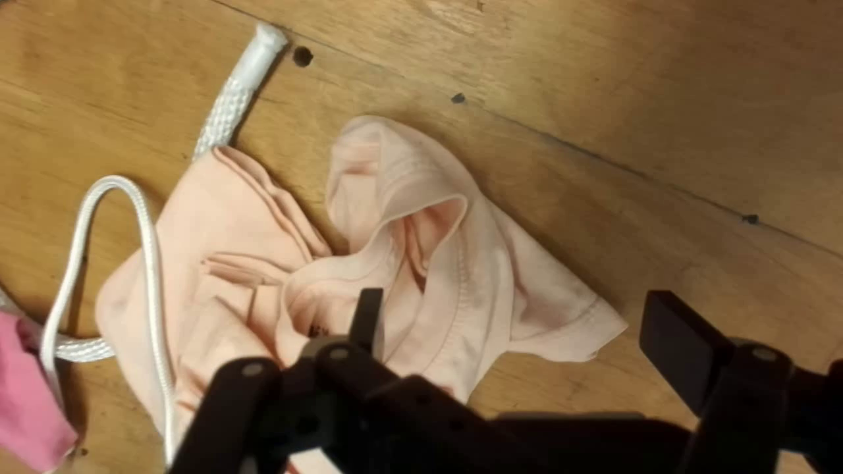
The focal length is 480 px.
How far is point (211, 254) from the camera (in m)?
0.252
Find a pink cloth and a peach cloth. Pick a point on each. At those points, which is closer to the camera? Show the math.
Pink cloth: at (36, 432), depth ≈ 30.8 cm
Peach cloth: at (484, 298), depth ≈ 21.8 cm
Depths: 21.8 < 30.8
Closer to the camera: peach cloth
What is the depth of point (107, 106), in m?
0.253
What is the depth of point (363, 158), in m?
0.204
